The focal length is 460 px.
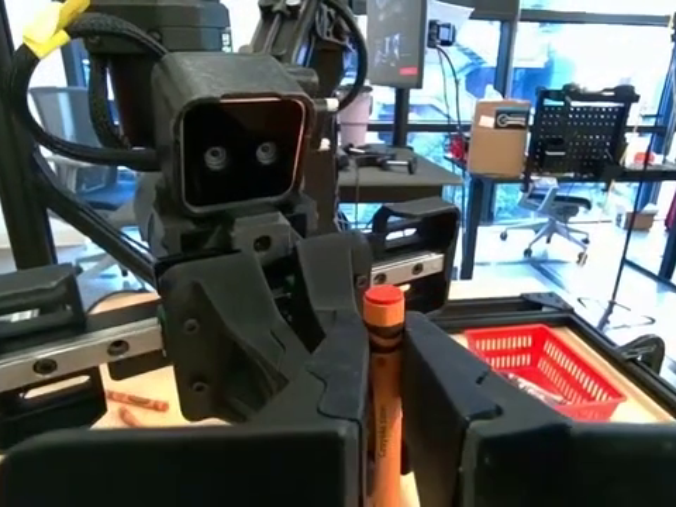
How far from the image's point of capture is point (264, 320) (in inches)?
5.46

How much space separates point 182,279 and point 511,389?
0.101m

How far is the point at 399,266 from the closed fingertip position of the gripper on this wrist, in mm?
87

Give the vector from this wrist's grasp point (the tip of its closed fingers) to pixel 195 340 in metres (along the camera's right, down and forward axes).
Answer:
(-0.057, 0.009, 0.034)

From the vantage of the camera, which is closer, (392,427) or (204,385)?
(392,427)

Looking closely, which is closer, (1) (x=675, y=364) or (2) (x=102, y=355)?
(2) (x=102, y=355)

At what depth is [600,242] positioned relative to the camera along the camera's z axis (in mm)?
3477

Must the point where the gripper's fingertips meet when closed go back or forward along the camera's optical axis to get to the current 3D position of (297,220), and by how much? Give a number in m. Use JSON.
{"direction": "forward", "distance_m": 0.073}

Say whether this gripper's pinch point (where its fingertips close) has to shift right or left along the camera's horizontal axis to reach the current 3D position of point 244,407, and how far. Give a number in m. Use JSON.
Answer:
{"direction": "left", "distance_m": 0.044}

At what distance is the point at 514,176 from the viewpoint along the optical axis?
7.579 ft

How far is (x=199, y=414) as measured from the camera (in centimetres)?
15.2

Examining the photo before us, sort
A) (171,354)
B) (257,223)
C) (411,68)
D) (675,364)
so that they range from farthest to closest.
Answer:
(675,364) > (411,68) > (257,223) > (171,354)

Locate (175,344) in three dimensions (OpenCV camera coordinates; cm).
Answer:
(-5.0, 2.8, 14.1)

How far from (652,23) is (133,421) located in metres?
4.500

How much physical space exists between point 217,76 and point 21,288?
8.7 cm

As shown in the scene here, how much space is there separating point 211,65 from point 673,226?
11.820 feet

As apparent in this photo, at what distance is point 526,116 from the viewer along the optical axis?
219.8cm

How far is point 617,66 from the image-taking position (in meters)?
3.573

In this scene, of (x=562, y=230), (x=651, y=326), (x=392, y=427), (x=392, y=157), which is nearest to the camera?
(x=392, y=427)

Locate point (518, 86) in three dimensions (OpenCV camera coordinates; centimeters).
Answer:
(144.8, -133.6, 360.5)

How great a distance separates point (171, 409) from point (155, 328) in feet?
1.326

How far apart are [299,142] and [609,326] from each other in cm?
276.5

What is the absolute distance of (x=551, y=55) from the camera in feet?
11.594

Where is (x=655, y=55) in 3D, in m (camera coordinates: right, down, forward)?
(2.538, -1.583, 3.557)

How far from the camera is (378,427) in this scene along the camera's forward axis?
0.326 ft

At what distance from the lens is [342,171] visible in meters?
1.075
